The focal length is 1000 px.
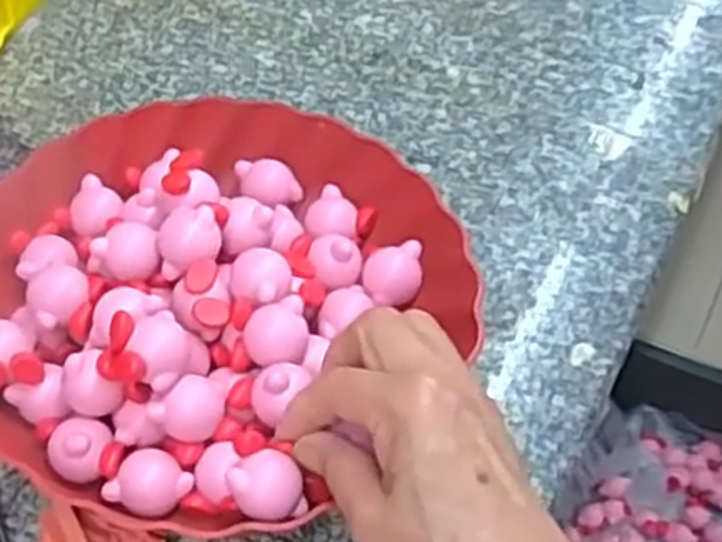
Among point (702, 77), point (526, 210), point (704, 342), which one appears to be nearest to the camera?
point (526, 210)

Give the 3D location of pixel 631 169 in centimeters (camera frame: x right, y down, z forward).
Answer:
(15.4, -5.8, 60.8)

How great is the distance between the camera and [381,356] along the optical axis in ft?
1.302

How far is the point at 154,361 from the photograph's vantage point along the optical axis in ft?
1.362

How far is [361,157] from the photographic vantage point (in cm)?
53.6

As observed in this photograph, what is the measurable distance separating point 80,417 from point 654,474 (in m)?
0.978

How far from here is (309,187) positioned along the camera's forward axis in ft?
1.787

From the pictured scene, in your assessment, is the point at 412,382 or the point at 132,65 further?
the point at 132,65

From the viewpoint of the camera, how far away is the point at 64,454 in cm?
41.2

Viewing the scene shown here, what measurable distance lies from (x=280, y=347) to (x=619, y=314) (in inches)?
7.47

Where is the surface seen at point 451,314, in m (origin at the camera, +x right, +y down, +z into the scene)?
(0.041, 0.020, 0.473)

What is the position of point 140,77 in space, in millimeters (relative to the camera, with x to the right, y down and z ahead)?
(-139, -122, 624)

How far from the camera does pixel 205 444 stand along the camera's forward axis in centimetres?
43.0

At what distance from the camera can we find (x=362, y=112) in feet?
2.035

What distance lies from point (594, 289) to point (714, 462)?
0.862 m

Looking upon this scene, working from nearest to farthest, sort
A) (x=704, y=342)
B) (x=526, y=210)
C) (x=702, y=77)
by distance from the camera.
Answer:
(x=526, y=210)
(x=702, y=77)
(x=704, y=342)

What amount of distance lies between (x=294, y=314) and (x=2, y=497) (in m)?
0.157

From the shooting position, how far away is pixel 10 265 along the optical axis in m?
0.478

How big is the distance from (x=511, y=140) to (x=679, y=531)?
817mm

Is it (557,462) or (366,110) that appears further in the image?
(366,110)

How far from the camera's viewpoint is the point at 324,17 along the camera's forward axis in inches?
26.68

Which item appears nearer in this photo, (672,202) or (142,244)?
(142,244)

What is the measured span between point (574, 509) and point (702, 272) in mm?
550
